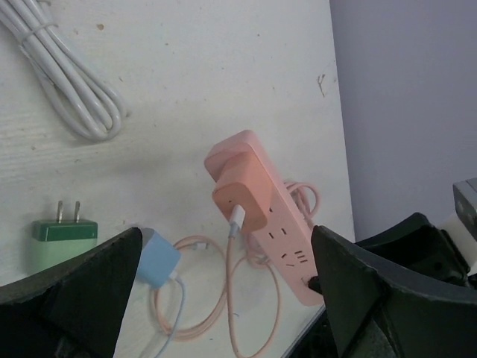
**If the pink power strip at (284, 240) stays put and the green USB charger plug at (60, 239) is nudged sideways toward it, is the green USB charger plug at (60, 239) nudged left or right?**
right

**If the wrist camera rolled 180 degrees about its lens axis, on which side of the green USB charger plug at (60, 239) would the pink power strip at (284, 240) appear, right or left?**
left

